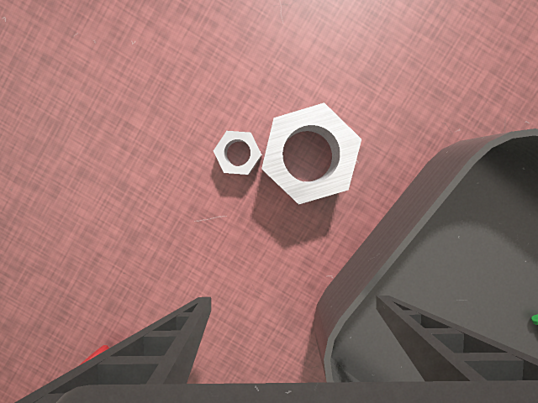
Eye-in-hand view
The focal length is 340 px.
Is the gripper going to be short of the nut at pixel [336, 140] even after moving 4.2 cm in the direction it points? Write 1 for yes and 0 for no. 0
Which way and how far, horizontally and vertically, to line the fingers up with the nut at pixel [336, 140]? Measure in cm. right 2.0, then up 6.3
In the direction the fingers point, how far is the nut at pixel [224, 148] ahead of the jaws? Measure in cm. 3.2
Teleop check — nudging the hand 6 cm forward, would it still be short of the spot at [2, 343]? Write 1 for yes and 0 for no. 0
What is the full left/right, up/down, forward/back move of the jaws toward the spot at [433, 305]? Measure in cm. right 7.2, then down 1.6, then forward 3.6
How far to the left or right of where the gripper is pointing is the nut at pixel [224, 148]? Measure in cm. left 3.0
